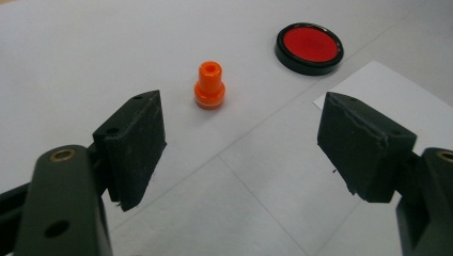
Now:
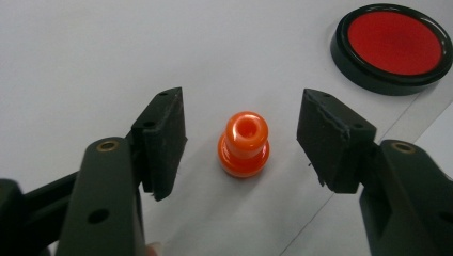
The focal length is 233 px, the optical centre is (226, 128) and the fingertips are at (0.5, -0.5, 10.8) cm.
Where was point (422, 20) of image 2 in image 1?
[325, 32]
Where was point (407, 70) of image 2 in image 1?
[320, 59]
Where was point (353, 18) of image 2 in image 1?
[284, 31]
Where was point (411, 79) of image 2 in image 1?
[323, 63]
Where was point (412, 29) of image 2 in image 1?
[321, 37]
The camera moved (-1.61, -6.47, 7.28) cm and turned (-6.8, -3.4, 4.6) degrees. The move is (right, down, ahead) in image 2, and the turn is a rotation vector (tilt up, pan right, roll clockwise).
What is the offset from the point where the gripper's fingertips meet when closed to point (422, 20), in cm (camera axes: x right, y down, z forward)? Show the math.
In image 1: (325, 32)
Lens distortion: small
Corrected for the turn = (325, 32) rotated by (6.8, 3.4, -4.6) degrees = (339, -15)
Shift in x = 339 − 422 = -83 px
Pixels from centre = 339 − 226 = 113 px
Depth = (focal length × move right − pixels from centre × move ahead) ÷ shift = (233 × (-1.61) − 113 × 7.28) ÷ (-83) = (-375.13 − 822.64) ÷ (-83) = -1197.77 ÷ (-83) = 14.4 cm
Right of the camera = (x − centre x) × depth ÷ focal length = (422 − 226) × 14.4 ÷ 233 = 12.1 cm
Down from the camera = (y − centre y) × depth ÷ focal length = (20 − 128) × 14.4 ÷ 233 = -6.7 cm
From the fingertips = (right, down, depth) − fingertips = (12.1, -6.7, 14.4) − (0.5, -0.5, 10.8) = (11.6, -6.2, 3.6) cm
Would the fingertips close on that exact spot? no
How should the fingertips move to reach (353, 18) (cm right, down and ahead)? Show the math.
In image 1: (284, 31)
Lens distortion: small
Corrected for the turn = (284, 31) rotated by (6.8, 3.4, -4.6) degrees = (293, -11)
Shift in x = 293 − 353 = -60 px
Pixels from centre = 293 − 226 = 67 px
Depth = (focal length × move right − pixels from centre × move ahead) ÷ shift = (233 × (-1.61) − 67 × 7.28) ÷ (-60) = (-375.13 − 487.76) ÷ (-60) = -862.89 ÷ (-60) = 14.4 cm
Right of the camera = (x − centre x) × depth ÷ focal length = (353 − 226) × 14.4 ÷ 233 = 7.8 cm
Down from the camera = (y − centre y) × depth ÷ focal length = (18 − 128) × 14.4 ÷ 233 = -6.8 cm
From the fingertips = (right, down, depth) − fingertips = (7.8, -6.8, 14.4) − (0.5, -0.5, 10.8) = (7.3, -6.3, 3.6) cm
Would the fingertips close on that exact spot? no
